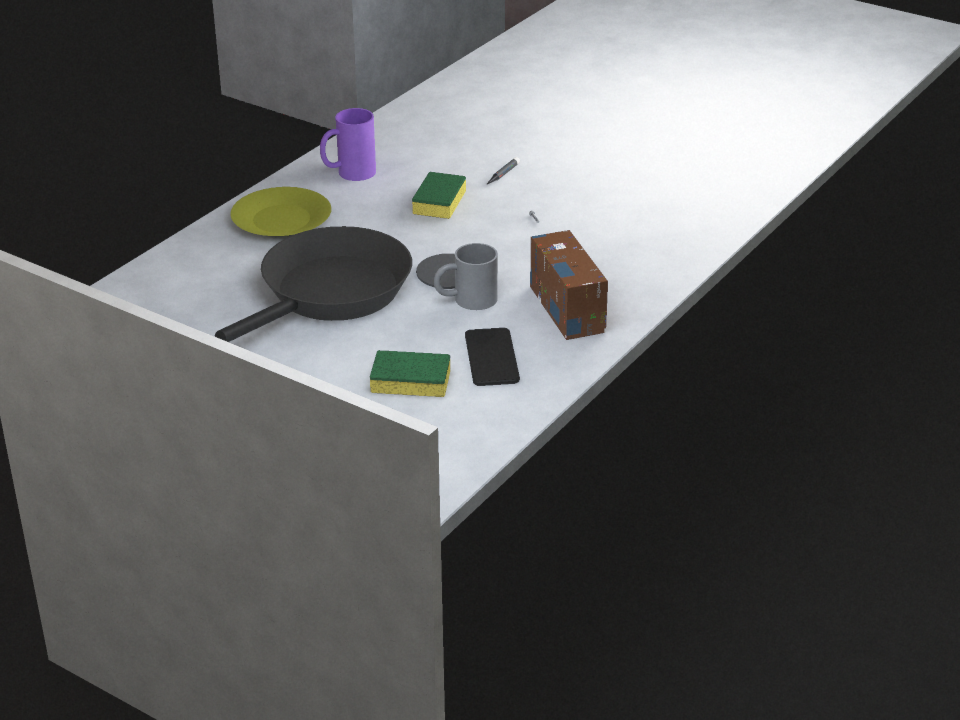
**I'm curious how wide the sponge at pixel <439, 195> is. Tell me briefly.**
0.08 metres, roughly.

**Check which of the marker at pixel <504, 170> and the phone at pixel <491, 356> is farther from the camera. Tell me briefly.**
I'd go with the marker.

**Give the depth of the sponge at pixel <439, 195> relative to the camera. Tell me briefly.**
Close to 2.95 metres.

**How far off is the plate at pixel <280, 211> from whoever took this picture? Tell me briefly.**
Approximately 2.96 metres.

